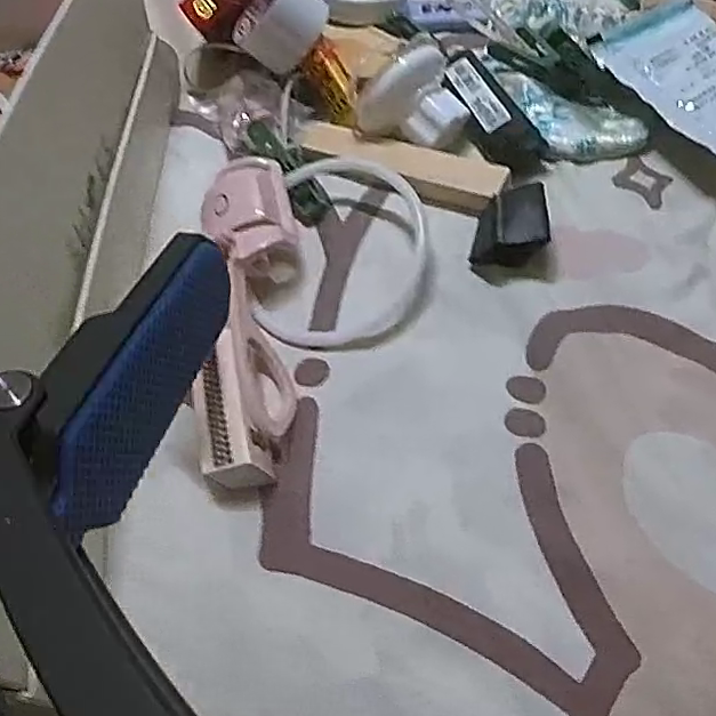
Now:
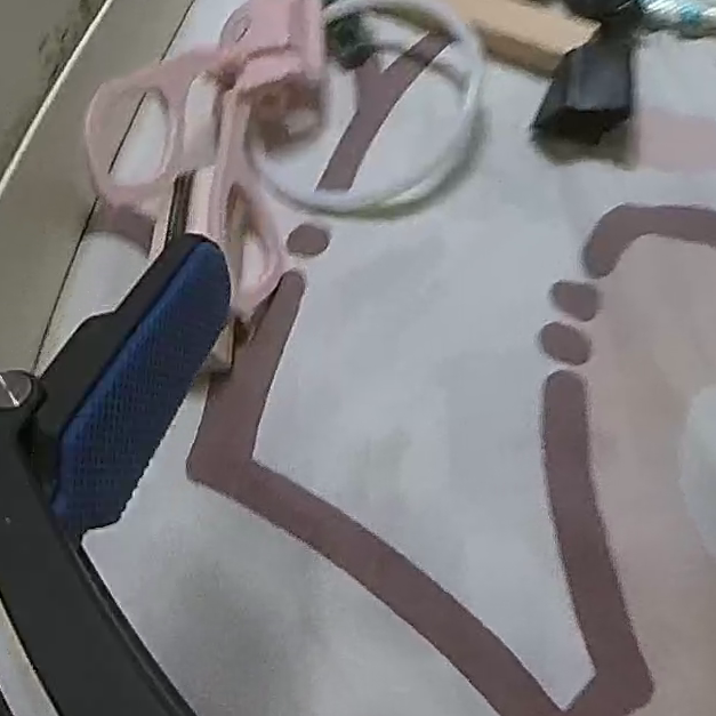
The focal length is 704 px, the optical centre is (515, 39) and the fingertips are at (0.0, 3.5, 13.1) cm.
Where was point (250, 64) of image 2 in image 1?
[238, 236]
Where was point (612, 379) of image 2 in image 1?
[565, 444]
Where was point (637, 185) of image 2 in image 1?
[560, 294]
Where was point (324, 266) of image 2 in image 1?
[329, 391]
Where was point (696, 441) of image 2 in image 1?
[636, 478]
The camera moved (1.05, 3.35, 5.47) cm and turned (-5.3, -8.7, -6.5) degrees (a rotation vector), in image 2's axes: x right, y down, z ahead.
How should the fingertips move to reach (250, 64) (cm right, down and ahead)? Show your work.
In image 1: (238, 236)
Lens distortion: too large to triangulate
Depth by eye ≈ 21.1 cm
Right of the camera ≈ -8.3 cm
Down from the camera ≈ 0.8 cm
From the fingertips = (right, down, depth) − fingertips = (-8.3, 0.8, 21.1) − (0.0, 3.5, 13.1) = (-8.3, -2.7, 8.0) cm
Would closing now pinch that exact spot? no
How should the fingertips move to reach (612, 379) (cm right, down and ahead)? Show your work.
In image 1: (565, 444)
Lens distortion: too large to triangulate
Depth by eye ≈ 15.8 cm
Right of the camera ≈ 2.4 cm
Down from the camera ≈ 8.4 cm
From the fingertips = (right, down, depth) − fingertips = (2.4, 8.4, 15.8) − (0.0, 3.5, 13.1) = (2.4, 4.9, 2.7) cm
Would closing now pinch that exact spot? no
